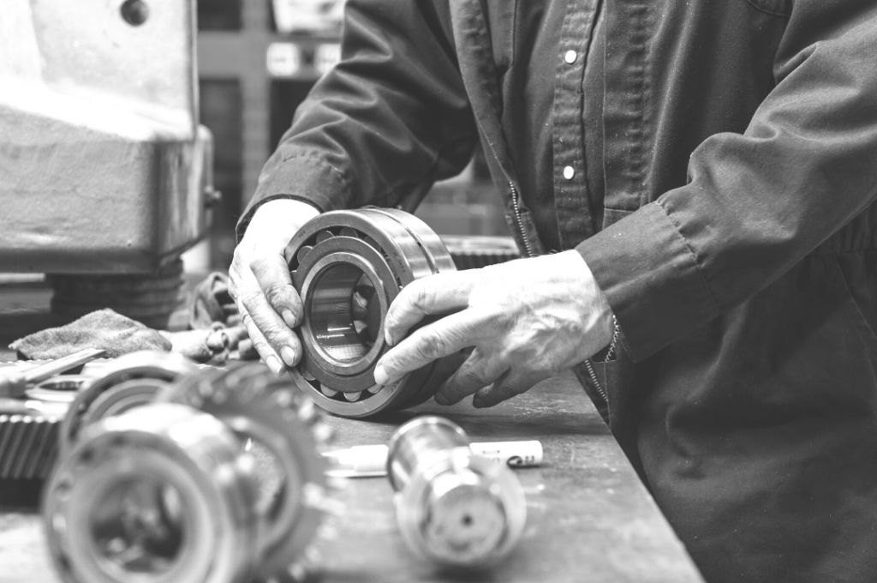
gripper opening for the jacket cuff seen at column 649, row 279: 3.7 inches
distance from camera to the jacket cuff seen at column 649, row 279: 37.7 inches
